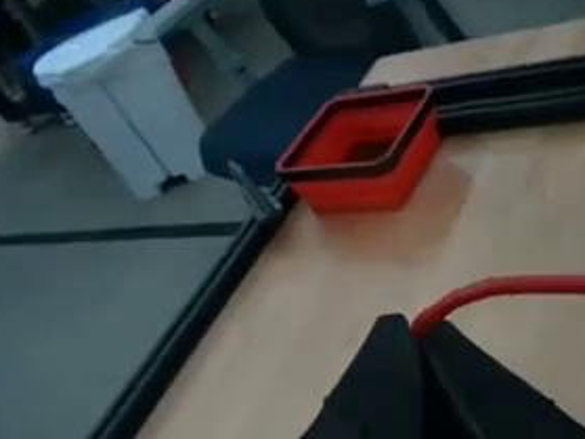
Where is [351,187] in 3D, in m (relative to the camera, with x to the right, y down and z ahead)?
(0.048, -0.025, 0.541)

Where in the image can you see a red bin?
[359,152]

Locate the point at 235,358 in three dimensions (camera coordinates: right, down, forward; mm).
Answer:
(-39, 99, 492)

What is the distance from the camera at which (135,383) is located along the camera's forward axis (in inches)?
19.52

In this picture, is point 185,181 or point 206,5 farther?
point 185,181

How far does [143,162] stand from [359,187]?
7.284 feet

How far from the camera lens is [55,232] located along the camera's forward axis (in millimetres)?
2895

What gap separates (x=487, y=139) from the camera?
22.20 inches

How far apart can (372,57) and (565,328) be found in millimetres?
1184

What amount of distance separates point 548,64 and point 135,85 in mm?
2045

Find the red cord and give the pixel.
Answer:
(447, 301)

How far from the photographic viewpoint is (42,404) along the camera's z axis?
1974 millimetres

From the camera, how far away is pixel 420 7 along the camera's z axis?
1193 mm

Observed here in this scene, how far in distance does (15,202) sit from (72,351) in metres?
1.508

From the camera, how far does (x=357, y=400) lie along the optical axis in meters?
0.075

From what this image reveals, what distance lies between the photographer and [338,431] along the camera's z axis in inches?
2.68

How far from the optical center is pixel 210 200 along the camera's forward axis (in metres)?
2.496

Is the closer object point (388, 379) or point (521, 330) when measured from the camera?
point (388, 379)

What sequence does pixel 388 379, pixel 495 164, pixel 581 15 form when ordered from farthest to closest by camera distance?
1. pixel 581 15
2. pixel 495 164
3. pixel 388 379
